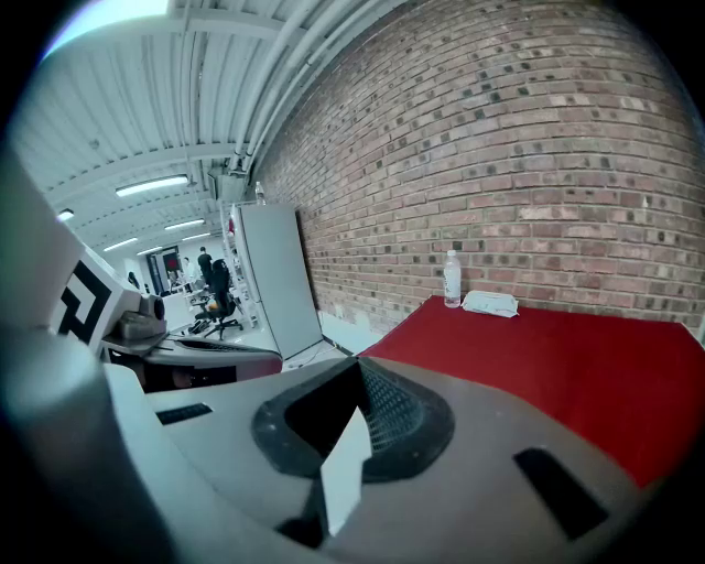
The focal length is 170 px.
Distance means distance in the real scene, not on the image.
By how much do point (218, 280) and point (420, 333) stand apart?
2660 millimetres

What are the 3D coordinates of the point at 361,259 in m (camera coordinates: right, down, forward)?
(0.030, -0.111, 1.088)

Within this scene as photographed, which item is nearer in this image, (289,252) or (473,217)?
(473,217)

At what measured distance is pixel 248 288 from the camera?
138.3 cm

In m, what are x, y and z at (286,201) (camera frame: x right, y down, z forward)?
(-0.784, -0.840, 1.687)

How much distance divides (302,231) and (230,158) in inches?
79.22

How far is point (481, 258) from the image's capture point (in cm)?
58.1

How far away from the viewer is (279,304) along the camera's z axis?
1423mm

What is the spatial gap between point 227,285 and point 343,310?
1.96m

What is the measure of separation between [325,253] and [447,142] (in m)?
1.13

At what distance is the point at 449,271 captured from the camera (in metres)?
0.58

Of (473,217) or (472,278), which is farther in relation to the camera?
(472,278)

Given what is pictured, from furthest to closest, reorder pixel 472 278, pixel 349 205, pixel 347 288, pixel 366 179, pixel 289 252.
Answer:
pixel 289 252 > pixel 347 288 > pixel 349 205 > pixel 366 179 > pixel 472 278

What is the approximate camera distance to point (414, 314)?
0.61 meters

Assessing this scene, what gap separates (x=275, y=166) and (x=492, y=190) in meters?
2.19

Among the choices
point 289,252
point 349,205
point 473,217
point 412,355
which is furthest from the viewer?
point 289,252

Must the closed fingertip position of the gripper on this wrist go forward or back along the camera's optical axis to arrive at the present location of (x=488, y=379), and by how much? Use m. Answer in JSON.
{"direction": "forward", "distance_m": 0.165}

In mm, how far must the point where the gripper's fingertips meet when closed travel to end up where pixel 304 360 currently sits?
1640

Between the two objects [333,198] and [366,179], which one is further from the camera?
[333,198]

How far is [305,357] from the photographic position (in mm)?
1517

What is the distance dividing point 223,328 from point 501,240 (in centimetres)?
321.3

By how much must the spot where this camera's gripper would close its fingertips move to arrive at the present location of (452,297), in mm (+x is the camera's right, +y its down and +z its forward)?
(376, 31, 489)

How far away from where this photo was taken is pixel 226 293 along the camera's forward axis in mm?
2081

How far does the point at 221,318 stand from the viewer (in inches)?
83.78

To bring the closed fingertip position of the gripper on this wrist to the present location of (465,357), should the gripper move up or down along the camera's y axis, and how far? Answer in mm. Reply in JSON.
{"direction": "down", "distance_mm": 153}

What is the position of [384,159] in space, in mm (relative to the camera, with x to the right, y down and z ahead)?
(144, -609, 756)

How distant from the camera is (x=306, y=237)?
5.062 feet
